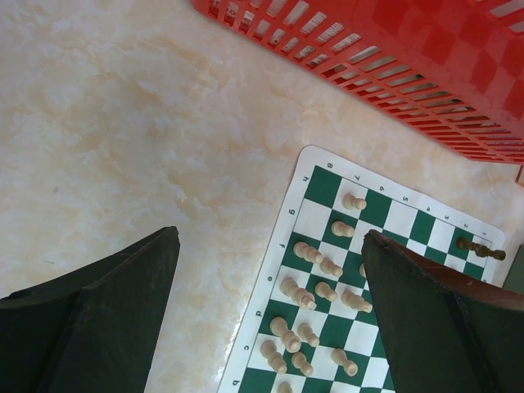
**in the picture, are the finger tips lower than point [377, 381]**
no

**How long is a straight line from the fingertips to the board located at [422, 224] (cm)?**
31.3 cm

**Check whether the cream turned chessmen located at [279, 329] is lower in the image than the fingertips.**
yes

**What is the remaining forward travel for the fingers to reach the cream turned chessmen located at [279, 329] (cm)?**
2.4 cm

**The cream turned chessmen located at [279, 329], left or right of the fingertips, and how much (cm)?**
right by 1.2 cm

